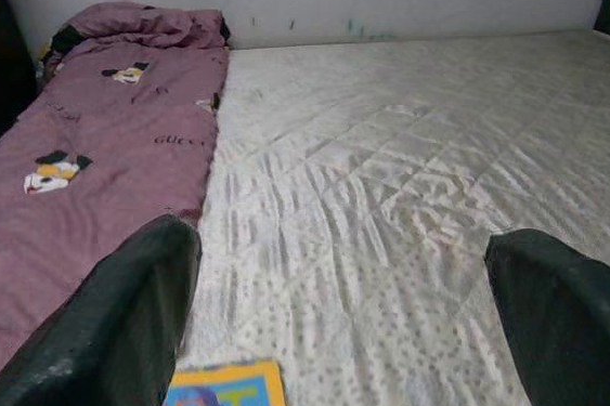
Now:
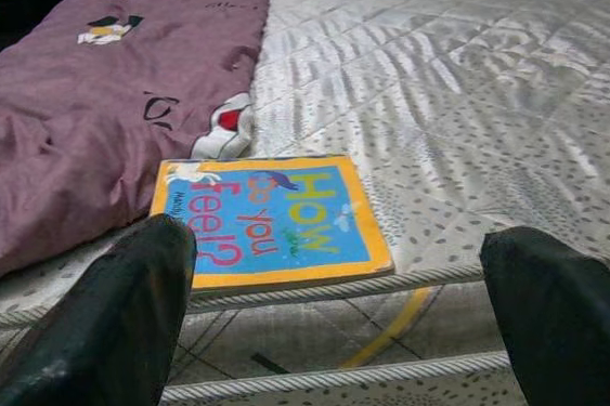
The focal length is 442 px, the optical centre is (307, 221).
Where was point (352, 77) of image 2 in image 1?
[289, 240]
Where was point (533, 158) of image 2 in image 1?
[447, 358]
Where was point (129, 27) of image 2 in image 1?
[77, 168]
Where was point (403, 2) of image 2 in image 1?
[345, 131]
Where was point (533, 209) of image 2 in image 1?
out of view
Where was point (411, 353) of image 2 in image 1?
out of view
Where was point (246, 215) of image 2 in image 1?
out of view
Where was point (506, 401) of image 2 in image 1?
out of view
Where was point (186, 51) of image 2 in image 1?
[130, 210]
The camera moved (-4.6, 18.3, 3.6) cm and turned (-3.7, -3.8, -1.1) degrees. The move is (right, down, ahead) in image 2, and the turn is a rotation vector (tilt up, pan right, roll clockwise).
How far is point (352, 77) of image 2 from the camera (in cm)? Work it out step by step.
In image 1: (289, 240)
Lens distortion: small
With the camera's turn undone = (289, 240) rotated by (3.7, 3.8, 1.1) degrees = (318, 211)
Parallax in y = 211 − 77 = 134 px
Pixels from centre = 211 − 221 = -10 px
Depth = (focal length × move down − pixels from centre × move ahead) ÷ parallax = (442 × 18.3 − (-10) × 3.6) ÷ 134 = (8088.6 − (-36)) ÷ 134 = 8124.6 ÷ 134 = 60.6 cm
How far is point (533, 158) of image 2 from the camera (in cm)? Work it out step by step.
In image 1: (447, 358)
Lens distortion: small
With the camera's turn undone = (447, 358) rotated by (3.7, 3.8, 1.1) degrees = (475, 333)
Parallax in y = 333 − 158 = 175 px
Pixels from centre = 333 − 221 = 112 px
Depth = (focal length × move down − pixels from centre × move ahead) ÷ parallax = (442 × 18.3 − 112 × 3.6) ÷ 175 = (8088.6 − 403.2) ÷ 175 = 7685.4 ÷ 175 = 43.9 cm
